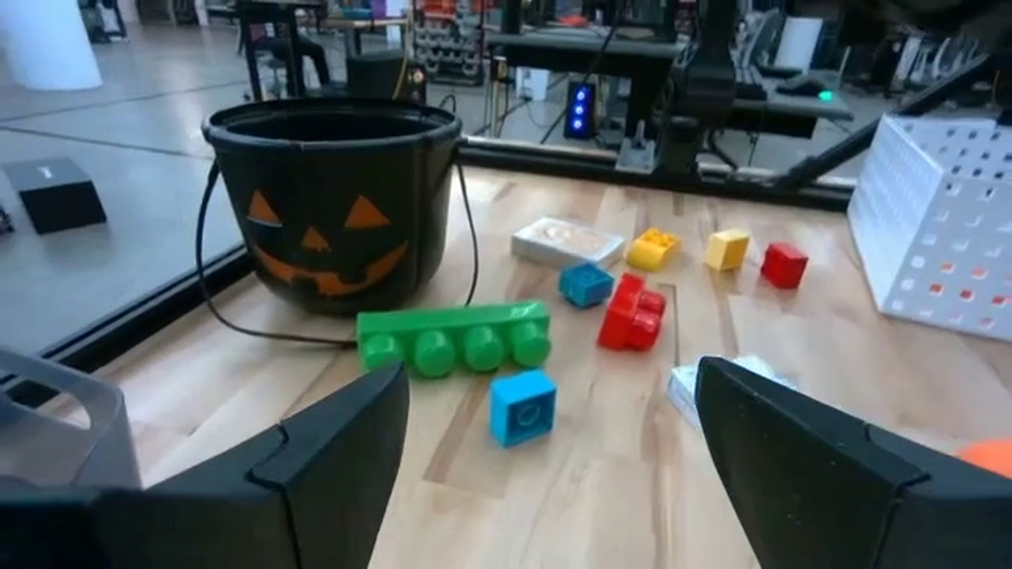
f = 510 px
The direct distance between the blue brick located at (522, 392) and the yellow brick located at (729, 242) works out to 30.4 cm.
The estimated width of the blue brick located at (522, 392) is 3.7 cm.
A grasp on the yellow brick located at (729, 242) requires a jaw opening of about 3.7 cm.
